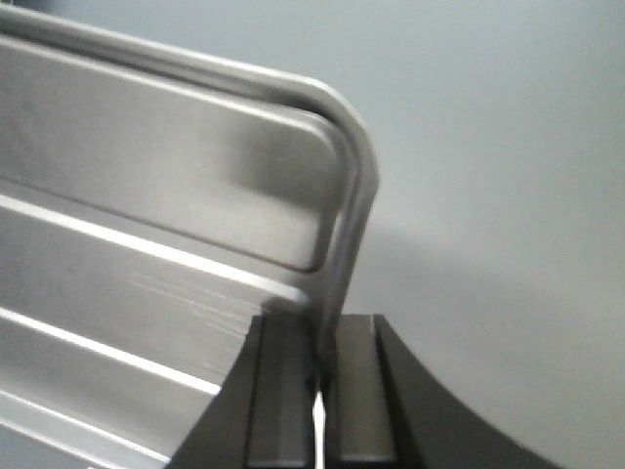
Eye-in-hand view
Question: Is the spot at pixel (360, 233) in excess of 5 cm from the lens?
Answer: yes

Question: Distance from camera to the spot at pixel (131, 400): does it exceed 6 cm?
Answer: yes

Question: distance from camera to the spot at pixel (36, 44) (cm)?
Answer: 11.1 cm

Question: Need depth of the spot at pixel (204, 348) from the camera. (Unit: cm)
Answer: 13.0 cm

